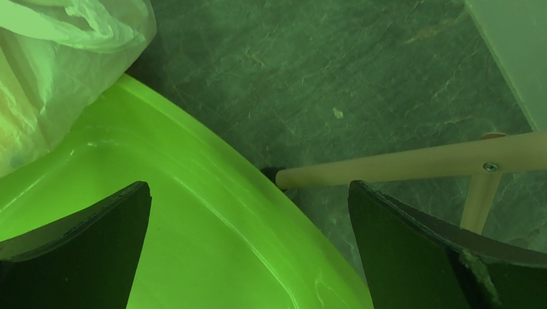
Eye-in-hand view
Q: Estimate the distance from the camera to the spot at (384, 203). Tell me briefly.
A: 11.4 cm.
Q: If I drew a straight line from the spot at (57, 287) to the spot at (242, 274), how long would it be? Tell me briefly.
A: I'd say 17.4 cm.
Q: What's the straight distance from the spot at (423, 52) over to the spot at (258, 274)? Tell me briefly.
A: Best guess: 23.0 cm.
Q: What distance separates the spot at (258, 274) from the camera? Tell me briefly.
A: Its depth is about 24.0 cm.
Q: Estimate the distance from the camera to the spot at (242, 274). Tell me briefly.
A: 24.0 cm from the camera.
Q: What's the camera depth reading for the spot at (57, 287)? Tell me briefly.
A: The camera is 7.6 cm from the spot at (57, 287).
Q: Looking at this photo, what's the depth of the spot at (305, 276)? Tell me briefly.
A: Maybe 22.1 cm.
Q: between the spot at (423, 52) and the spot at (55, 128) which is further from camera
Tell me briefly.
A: The spot at (423, 52), by depth.
